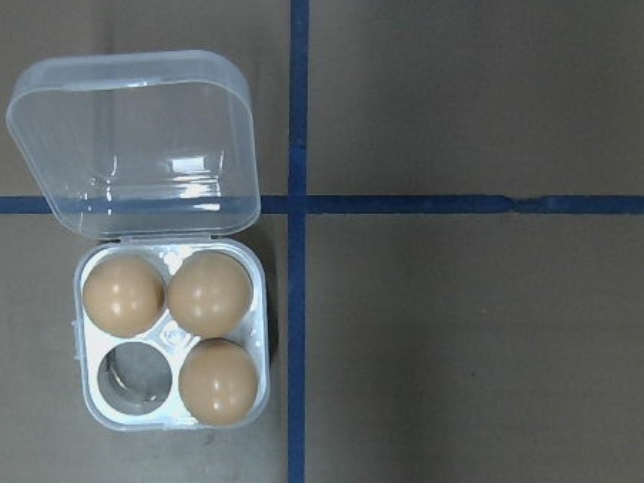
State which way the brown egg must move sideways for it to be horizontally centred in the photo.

right

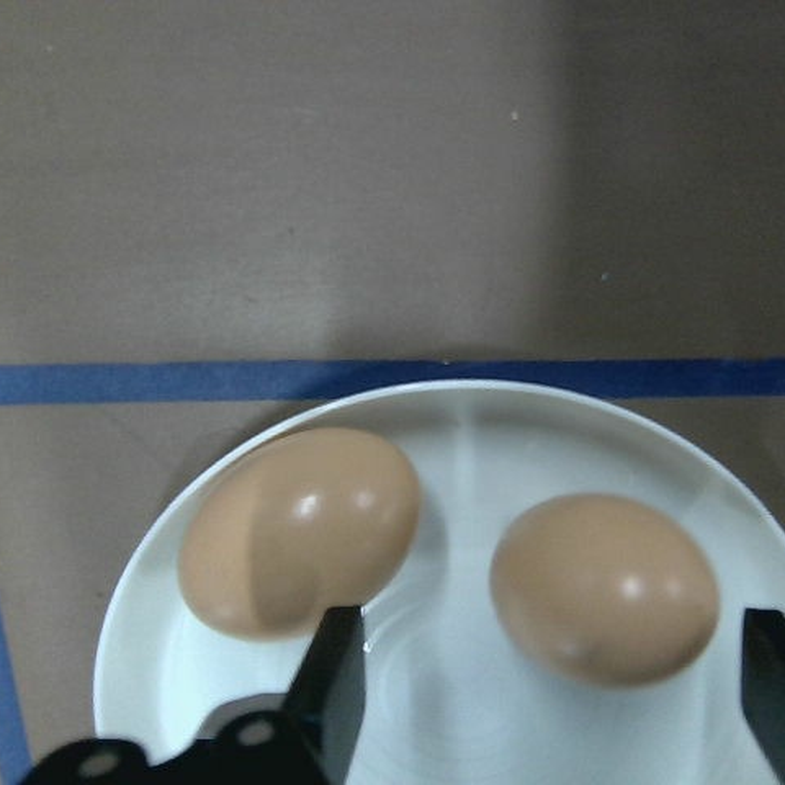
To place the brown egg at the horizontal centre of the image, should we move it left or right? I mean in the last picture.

left

